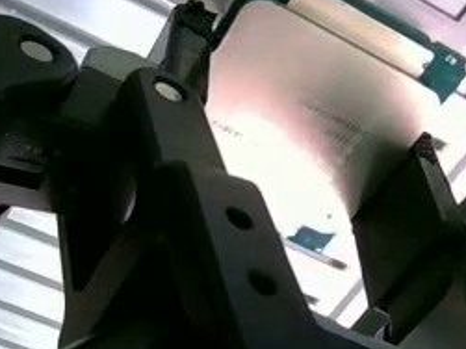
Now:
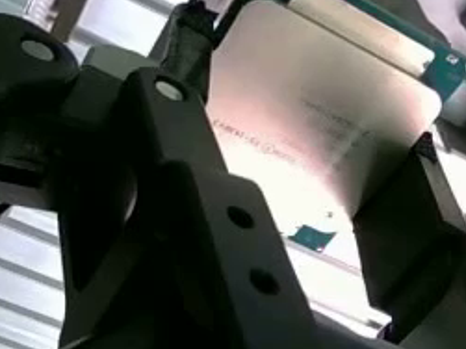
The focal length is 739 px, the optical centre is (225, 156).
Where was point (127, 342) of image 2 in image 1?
on the gripper
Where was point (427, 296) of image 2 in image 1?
on the gripper
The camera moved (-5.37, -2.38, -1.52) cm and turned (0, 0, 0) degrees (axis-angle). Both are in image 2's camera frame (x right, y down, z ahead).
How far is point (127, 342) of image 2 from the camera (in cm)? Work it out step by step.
Match in image 1: it moves with the camera, so can't triangulate
Depth ~ 7.7 cm
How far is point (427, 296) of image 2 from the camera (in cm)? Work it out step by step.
Match in image 1: it moves with the camera, so can't triangulate
Depth ~ 12.6 cm
